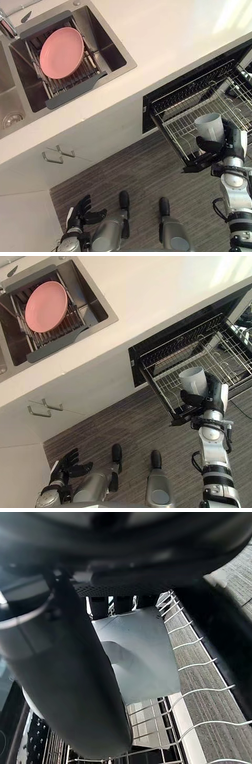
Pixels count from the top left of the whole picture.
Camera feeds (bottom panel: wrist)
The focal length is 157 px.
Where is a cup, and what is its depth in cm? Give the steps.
Position in the image: (142, 654)
Opposite edges: (125, 614), (151, 698)
Span in the image = sqrt((151 - 125)**2 + (698 - 614)**2) = 88 px
Actual span ~ 6.3 cm
Distance = focal length * actual span / span in the image = 157 * 6.3 / 88 = 11.2 cm
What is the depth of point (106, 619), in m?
0.122
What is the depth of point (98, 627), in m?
0.118
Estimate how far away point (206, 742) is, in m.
0.554
